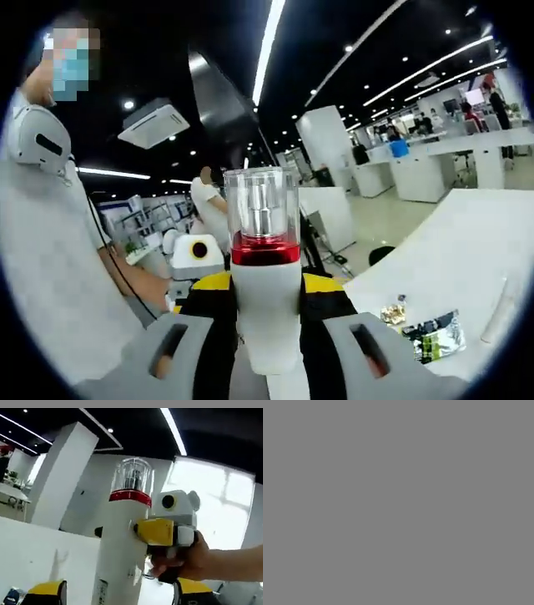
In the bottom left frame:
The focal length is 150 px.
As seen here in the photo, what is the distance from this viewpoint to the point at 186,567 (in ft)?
0.723

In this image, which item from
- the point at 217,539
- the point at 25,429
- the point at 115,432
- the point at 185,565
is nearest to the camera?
the point at 185,565

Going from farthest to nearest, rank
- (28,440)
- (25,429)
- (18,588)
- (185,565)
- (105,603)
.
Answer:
(28,440) → (25,429) → (18,588) → (185,565) → (105,603)

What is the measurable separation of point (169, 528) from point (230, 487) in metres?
2.834

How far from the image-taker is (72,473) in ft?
9.339

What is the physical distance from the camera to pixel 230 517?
2.177 meters

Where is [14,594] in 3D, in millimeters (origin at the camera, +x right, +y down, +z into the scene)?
(-333, 252, 276)

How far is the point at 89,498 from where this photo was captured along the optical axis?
142.39 inches

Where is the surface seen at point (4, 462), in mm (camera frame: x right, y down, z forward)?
(-3336, -1245, 2768)

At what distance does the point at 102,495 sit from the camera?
3.483 metres

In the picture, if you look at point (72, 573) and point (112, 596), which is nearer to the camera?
point (112, 596)

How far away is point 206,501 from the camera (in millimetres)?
2439

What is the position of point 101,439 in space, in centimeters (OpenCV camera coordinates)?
(-71.9, -169.8, 346.3)

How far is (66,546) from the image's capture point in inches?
36.95

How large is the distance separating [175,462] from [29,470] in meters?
5.199

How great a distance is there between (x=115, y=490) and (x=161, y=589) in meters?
0.944

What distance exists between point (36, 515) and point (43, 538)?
1.986 metres

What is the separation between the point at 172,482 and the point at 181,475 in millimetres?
258

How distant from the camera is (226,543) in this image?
6.836 ft

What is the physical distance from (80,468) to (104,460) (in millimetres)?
1024

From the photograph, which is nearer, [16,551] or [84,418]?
[16,551]

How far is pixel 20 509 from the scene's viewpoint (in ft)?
11.540

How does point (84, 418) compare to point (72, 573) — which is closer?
point (72, 573)
